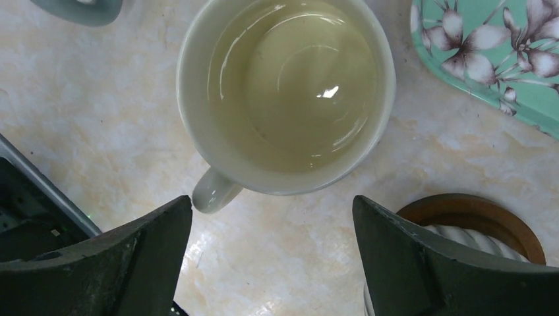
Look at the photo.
fingertip-to-green floral rectangular tray at (486, 41) distance - 161 mm
the cream mug at (237, 171) horizontal offset from tool tip - 15 mm left
camera-to-cream mug at (237, 171) distance - 130 mm
